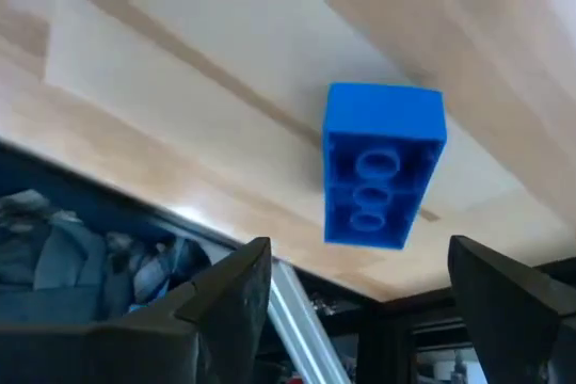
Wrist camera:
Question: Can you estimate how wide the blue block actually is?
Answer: 3.2 centimetres

